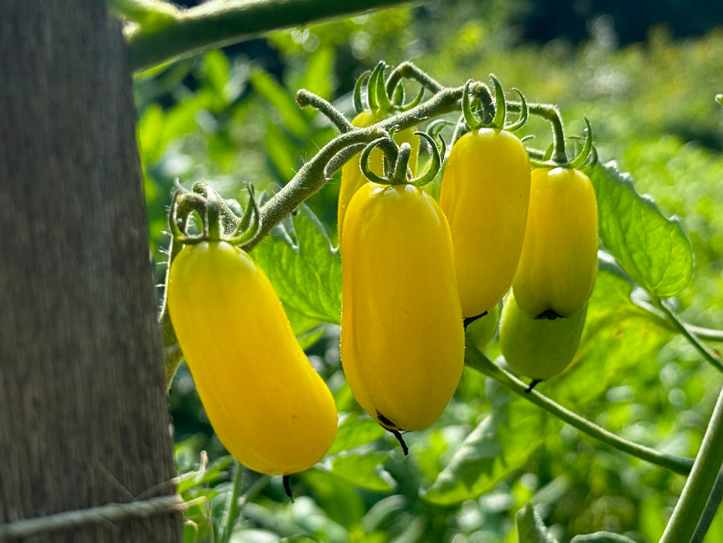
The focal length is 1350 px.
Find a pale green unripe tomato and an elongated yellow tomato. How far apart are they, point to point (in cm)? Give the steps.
Pale green unripe tomato: at (538, 340), depth ≈ 40.5 cm
Elongated yellow tomato: at (399, 306), depth ≈ 33.0 cm
Offset in the image plane ≈ 4.6 cm
Depth offset = 40.5 - 33.0 = 7.5 cm
Straight-line distance = √(offset in the image plane² + depth offset²) = √(4.6² + 7.5²) = 8.8 cm
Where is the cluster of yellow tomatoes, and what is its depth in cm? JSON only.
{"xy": [393, 300], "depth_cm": 33.0}
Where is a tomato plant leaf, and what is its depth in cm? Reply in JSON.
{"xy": [491, 448], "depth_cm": 48.6}
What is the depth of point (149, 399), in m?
0.328
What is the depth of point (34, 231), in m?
0.313
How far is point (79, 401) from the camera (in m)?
0.317
